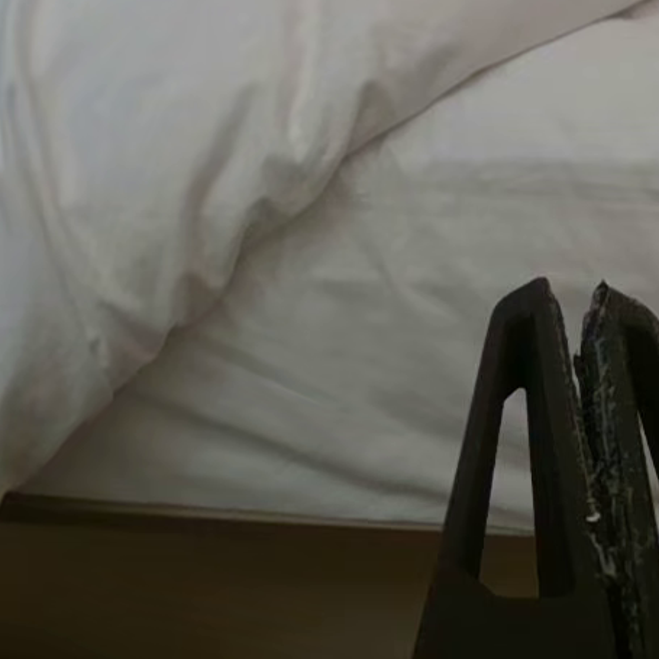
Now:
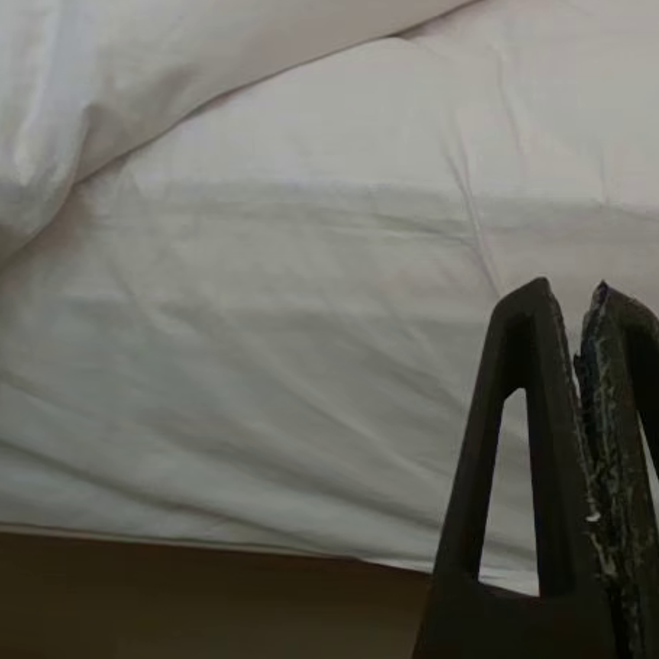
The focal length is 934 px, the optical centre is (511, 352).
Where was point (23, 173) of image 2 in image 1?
[298, 151]
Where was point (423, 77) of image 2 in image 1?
out of view
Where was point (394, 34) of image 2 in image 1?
[615, 15]
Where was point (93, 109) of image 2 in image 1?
[368, 86]
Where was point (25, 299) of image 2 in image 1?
[274, 280]
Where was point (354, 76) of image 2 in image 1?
[597, 54]
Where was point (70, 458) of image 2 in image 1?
[297, 441]
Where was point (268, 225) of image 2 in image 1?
[533, 201]
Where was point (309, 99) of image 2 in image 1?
[560, 77]
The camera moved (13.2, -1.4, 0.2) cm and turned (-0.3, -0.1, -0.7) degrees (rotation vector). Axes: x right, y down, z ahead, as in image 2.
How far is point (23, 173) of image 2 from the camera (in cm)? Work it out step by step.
Same point in image 1: (298, 151)
Lens distortion: small
With the camera's turn undone = (298, 151) rotated by (0.3, 0.1, 0.7) degrees = (302, 143)
Disparity in x = 302 - 23 = 279 px
Pixels from centre = 302 - 511 = -209 px
Depth = (focal length * move right - pixels from centre * move ahead) / disparity = (934 * 13.2 - (-209) * 0.2) / 279 = (12328.8 - (-41.8)) / 279 = 12370.6 / 279 = 44.3 cm
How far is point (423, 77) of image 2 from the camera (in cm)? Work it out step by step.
Same point in image 1: out of view, so can't triangulate
Depth by eye ≈ 49.1 cm
